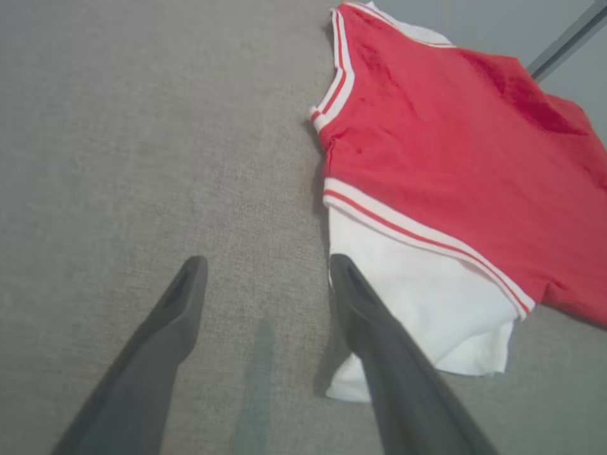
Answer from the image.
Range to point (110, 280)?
0.130 meters
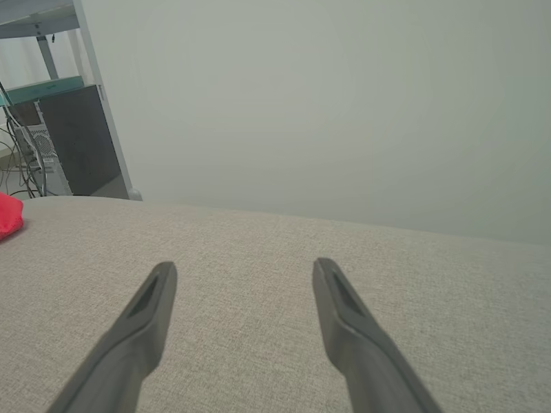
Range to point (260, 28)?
0.621 meters
